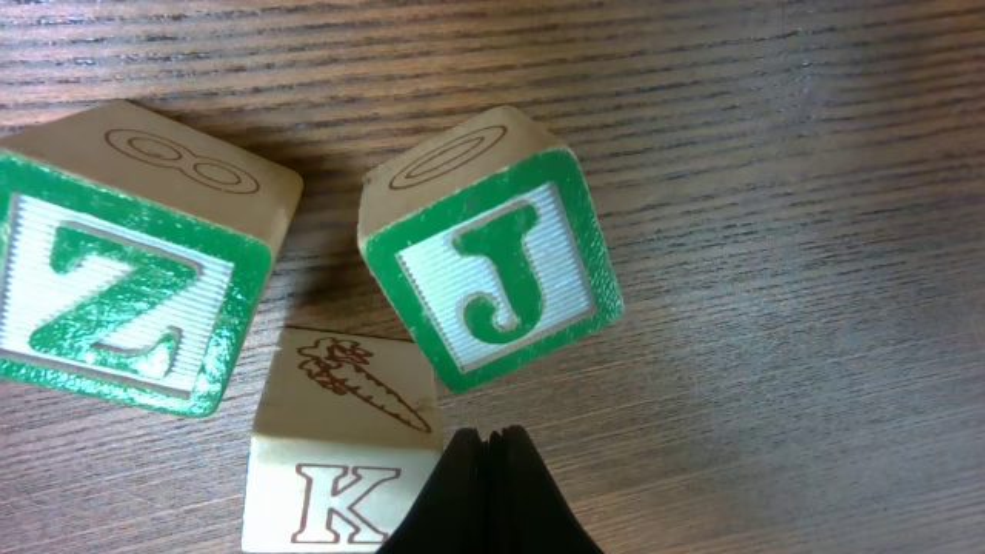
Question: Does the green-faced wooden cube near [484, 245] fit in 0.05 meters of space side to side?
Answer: Yes.

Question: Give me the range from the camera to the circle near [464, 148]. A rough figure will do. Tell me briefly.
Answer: The circle near [464, 148] sits 0.08 meters from the camera.

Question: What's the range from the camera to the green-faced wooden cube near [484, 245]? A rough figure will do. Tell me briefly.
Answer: In camera coordinates, the green-faced wooden cube near [484, 245] has a depth of 0.07 meters.

